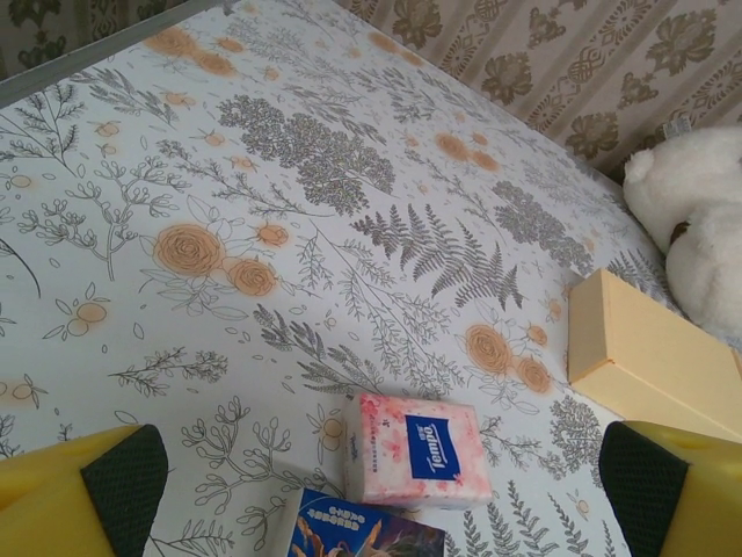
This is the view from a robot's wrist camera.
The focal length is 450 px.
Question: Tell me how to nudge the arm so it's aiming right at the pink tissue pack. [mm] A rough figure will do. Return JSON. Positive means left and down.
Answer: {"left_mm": -17, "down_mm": 107}

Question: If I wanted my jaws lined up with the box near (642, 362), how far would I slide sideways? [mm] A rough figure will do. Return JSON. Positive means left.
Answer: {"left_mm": -196}

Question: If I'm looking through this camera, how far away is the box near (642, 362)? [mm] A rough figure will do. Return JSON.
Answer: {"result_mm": 331}

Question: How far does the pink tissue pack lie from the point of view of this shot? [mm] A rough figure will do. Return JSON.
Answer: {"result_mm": 229}

